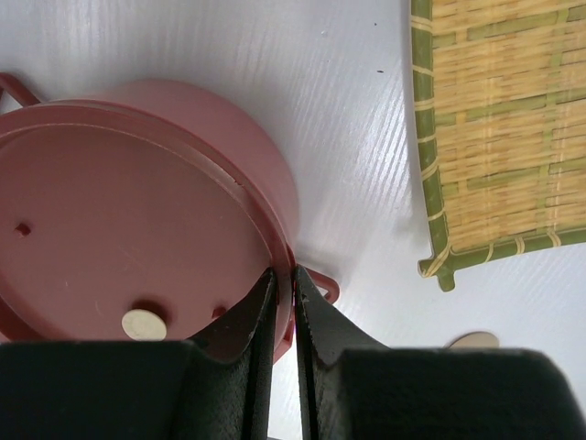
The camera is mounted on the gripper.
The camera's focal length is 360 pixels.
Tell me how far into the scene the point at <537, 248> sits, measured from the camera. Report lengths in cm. Roughly 19.2 centimetres.
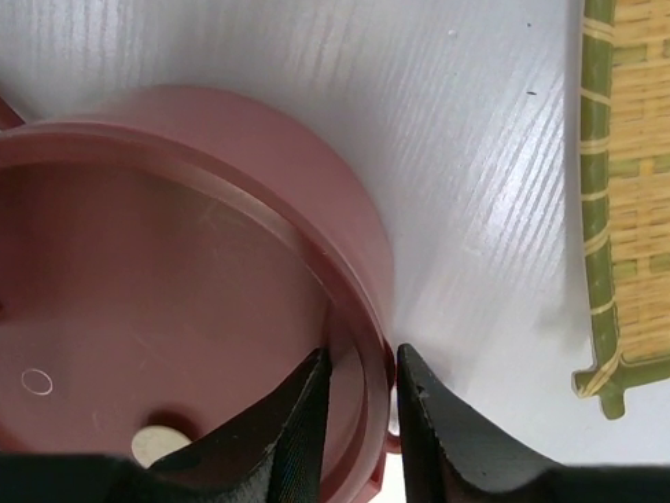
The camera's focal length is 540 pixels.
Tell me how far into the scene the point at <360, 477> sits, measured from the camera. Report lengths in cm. Roughly 15.5 centimetres.
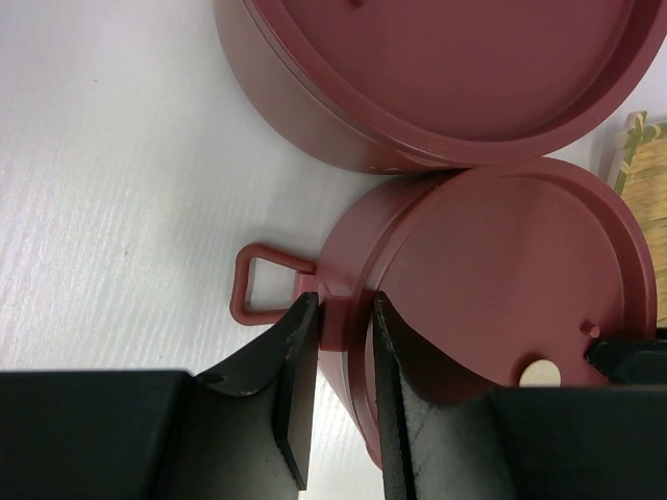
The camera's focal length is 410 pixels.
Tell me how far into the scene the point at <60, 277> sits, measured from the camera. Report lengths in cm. Roughly 16.7 centimetres.
